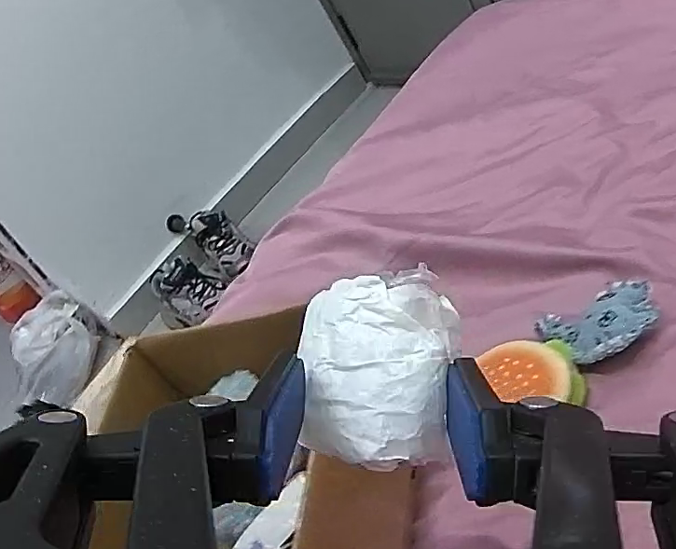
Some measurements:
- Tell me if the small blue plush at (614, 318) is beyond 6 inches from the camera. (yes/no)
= yes
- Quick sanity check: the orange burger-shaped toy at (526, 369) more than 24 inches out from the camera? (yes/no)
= no
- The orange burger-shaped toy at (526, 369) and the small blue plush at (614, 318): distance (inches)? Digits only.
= 2.0
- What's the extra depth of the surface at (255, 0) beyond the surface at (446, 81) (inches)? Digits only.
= 37.1
